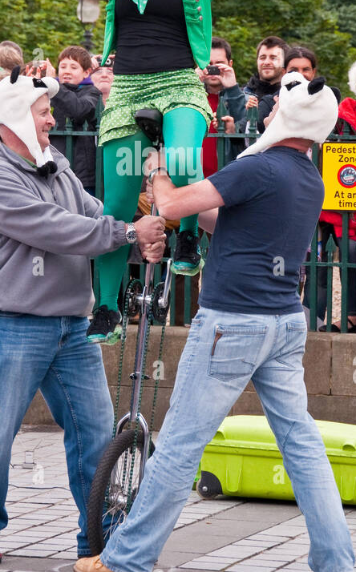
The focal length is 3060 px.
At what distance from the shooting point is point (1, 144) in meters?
13.1

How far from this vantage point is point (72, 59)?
2158cm

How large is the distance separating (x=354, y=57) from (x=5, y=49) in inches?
2089

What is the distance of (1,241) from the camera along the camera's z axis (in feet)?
42.5

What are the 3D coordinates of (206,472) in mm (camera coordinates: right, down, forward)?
(151, 987, 16238)

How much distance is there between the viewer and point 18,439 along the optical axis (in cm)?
1947

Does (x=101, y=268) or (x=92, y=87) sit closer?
(x=101, y=268)

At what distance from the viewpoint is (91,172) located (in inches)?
781

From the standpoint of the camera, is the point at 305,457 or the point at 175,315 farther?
the point at 175,315

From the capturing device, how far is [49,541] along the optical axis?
14.0 m

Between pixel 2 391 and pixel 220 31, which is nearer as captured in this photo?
pixel 2 391

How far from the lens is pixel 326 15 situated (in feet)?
253

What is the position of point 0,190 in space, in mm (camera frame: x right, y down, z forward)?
(-741, -399, 12747)

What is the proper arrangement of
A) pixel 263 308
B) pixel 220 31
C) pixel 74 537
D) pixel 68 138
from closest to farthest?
1. pixel 263 308
2. pixel 74 537
3. pixel 68 138
4. pixel 220 31

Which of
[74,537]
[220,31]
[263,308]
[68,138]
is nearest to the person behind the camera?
[263,308]

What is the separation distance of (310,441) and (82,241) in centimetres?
125

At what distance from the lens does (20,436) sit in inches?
779

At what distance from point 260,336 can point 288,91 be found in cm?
99

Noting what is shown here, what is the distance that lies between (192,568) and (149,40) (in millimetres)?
2414

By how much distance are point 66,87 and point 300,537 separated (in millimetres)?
7006

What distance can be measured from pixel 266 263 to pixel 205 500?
4.45m

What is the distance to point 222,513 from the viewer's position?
612 inches

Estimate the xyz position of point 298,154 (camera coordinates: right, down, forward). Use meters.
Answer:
(0.48, -0.53, 12.27)
